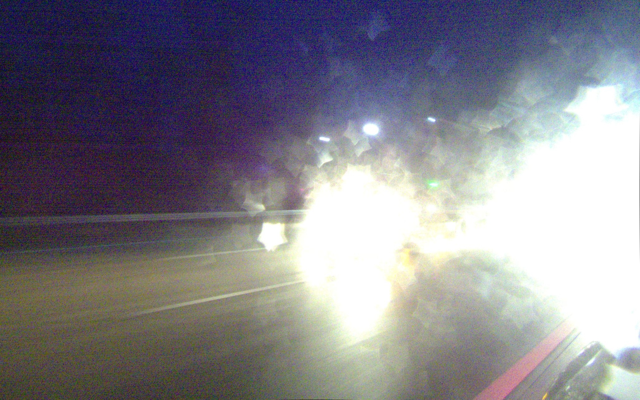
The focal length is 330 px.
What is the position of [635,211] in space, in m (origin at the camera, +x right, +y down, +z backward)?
(21.21, 0.95, -21.95)

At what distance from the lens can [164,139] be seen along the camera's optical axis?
49527 millimetres

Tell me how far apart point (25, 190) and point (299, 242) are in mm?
25237

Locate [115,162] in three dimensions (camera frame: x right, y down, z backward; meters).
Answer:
(-27.74, -4.51, -45.82)

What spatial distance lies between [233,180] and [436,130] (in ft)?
126

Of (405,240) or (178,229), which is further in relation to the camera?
(178,229)

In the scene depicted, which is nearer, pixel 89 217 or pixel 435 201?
pixel 435 201

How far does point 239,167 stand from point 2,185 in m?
25.3

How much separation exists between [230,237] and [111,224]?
5634 mm

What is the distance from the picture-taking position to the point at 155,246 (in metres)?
9.95

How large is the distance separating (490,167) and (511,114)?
55.6m

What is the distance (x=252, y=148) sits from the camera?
2383 inches

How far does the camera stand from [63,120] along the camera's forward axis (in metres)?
38.7

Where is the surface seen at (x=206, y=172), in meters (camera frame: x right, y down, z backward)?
(-12.71, -2.64, -38.57)

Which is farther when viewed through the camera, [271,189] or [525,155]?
[271,189]

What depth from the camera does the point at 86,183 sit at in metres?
27.2

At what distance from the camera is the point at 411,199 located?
31.3 ft

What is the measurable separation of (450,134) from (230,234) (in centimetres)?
901

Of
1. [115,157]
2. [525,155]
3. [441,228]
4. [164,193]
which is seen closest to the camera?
[441,228]

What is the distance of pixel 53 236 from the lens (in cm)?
1275

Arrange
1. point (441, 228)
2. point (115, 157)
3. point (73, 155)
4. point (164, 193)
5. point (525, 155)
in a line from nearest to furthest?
point (441, 228) < point (525, 155) < point (73, 155) < point (115, 157) < point (164, 193)

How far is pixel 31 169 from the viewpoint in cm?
2552

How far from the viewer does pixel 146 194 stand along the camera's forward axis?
4873cm
